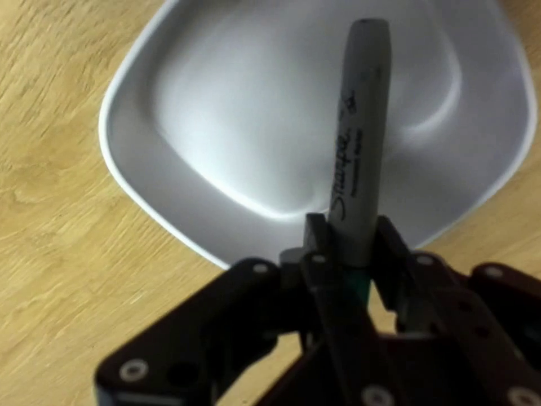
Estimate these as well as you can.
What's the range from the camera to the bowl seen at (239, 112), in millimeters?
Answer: 245 millimeters
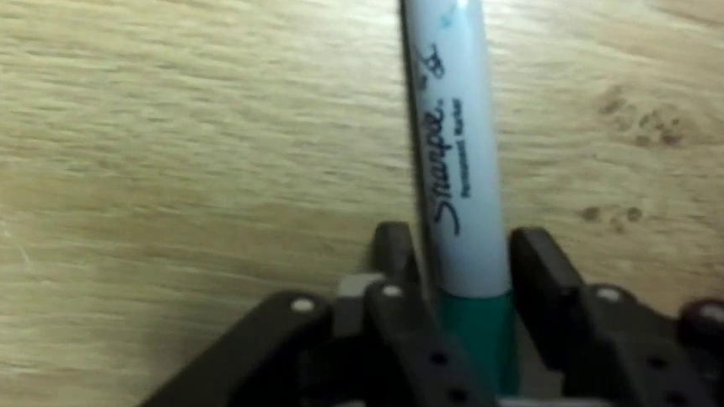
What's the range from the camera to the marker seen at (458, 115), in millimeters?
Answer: 152 millimeters
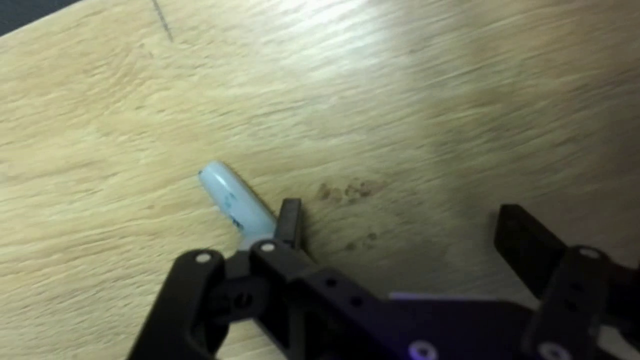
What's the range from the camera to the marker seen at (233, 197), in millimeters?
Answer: 167 millimeters
